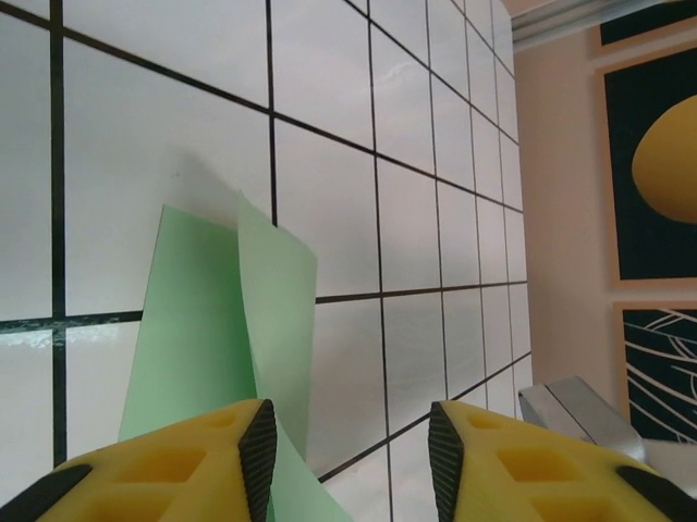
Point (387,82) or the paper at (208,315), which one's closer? Pretty sure it's the paper at (208,315).
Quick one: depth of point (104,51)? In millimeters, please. The camera is 158 millimeters from point (104,51).
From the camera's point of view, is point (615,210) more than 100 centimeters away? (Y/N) N.
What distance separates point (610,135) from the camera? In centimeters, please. 62.1 centimeters.
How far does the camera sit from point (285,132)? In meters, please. I'd estimate 0.233 meters.
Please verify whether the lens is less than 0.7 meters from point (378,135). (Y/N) Y.
